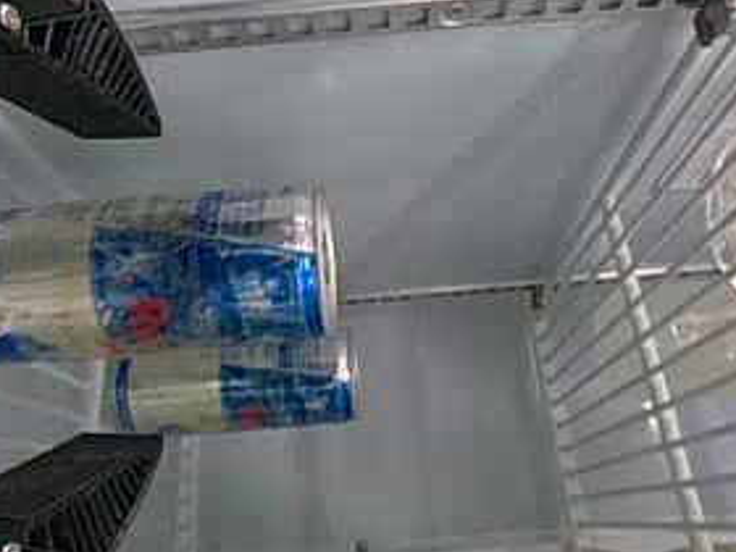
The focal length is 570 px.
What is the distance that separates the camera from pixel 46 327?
17.5cm

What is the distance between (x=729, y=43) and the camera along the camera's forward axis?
0.636ft

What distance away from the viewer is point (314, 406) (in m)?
0.294

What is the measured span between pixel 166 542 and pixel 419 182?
312 mm

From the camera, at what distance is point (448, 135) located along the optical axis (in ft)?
0.896

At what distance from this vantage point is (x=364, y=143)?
27.4 centimetres

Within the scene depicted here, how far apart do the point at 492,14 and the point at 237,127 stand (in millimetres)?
118

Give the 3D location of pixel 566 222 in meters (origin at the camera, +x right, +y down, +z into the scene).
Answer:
(0.127, -0.034, 0.365)

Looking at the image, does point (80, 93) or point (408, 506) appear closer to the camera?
point (80, 93)

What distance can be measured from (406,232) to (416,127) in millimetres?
106

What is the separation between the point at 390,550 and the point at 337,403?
0.188m

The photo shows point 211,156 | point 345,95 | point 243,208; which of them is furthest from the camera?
point 211,156

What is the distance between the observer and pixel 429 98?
24.8cm

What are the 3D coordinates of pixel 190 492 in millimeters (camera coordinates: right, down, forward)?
(-132, 161, 421)

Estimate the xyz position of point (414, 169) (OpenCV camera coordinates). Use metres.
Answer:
(0.024, -0.055, 0.298)

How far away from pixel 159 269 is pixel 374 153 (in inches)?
5.60

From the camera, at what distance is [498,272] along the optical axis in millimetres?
432

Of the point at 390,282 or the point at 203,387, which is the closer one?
the point at 203,387

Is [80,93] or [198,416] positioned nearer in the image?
[80,93]

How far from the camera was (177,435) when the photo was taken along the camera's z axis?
0.989 feet

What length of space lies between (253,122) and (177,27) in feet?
0.186

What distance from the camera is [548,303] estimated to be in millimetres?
434

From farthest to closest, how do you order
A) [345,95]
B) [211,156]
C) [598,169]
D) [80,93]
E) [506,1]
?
[598,169] > [211,156] > [345,95] > [506,1] > [80,93]
